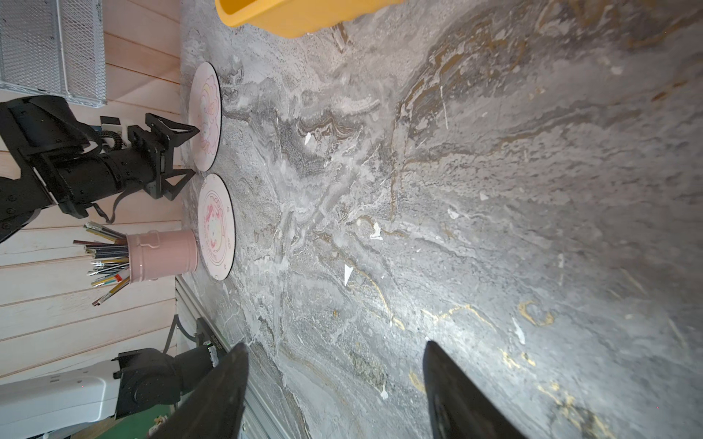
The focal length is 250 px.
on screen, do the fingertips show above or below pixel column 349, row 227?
below
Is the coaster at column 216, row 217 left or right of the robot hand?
left
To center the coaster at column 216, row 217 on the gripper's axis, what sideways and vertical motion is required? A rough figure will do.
left: 23 cm / down: 11 cm
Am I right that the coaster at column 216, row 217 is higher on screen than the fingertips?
yes
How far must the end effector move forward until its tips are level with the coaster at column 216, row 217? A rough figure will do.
33 cm
